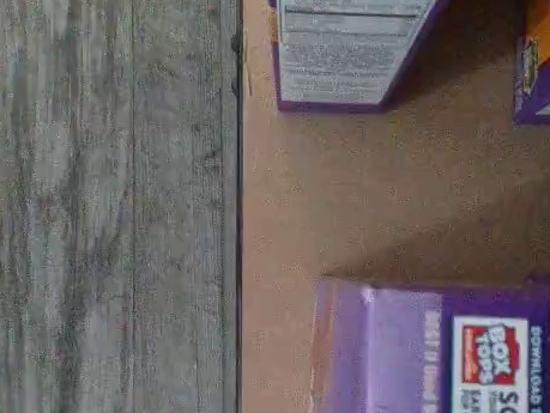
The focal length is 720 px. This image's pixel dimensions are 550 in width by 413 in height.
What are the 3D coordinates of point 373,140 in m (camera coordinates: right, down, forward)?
(0.044, -0.030, 0.326)

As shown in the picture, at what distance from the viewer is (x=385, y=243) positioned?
1.057 feet

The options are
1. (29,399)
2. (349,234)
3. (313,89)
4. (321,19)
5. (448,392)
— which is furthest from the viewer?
(29,399)

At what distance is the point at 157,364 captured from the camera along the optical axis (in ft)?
1.277

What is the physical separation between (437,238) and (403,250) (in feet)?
0.055

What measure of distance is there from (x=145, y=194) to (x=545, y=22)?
0.220 metres

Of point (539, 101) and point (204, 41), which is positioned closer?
point (539, 101)

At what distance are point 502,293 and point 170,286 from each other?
0.950 feet

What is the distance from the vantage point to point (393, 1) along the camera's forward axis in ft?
0.622

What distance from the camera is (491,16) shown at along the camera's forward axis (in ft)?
1.074

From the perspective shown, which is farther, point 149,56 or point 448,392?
point 149,56

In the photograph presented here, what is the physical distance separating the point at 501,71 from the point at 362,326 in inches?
9.32

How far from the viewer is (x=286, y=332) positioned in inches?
12.60

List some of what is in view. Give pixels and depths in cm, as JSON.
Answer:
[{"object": "bare shelf board", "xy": [406, 198], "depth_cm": 32.3}]

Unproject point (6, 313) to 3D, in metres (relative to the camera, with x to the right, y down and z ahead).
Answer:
(-0.142, 0.057, 0.392)

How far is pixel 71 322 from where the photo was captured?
39.1 cm

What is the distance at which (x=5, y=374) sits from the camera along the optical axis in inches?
15.32

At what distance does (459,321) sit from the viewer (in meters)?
0.117
